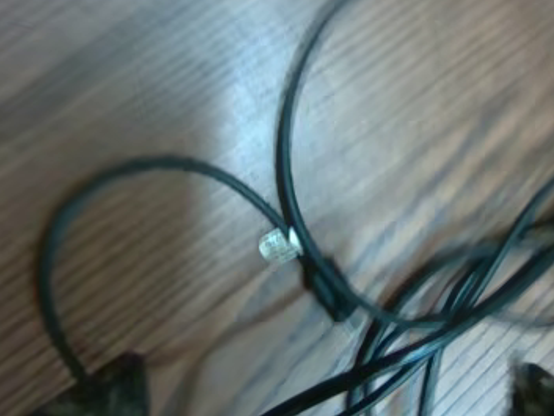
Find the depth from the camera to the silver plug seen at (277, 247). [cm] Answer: 17.8
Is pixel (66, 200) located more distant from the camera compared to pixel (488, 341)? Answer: no
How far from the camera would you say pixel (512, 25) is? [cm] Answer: 18.0
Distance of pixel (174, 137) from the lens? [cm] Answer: 16.8
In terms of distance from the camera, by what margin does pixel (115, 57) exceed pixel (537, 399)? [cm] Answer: 9.1
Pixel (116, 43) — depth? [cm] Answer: 16.2
